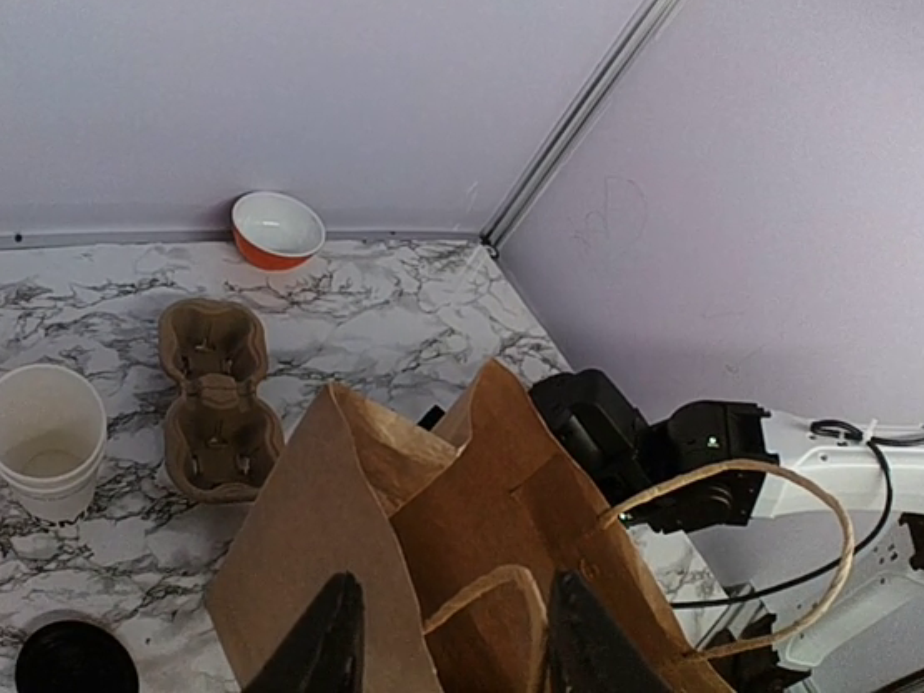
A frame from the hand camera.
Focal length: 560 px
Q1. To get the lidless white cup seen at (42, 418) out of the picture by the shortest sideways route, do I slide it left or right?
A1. left

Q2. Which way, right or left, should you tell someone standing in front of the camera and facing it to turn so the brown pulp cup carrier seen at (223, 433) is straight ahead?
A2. right

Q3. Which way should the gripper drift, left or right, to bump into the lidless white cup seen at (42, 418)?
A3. left

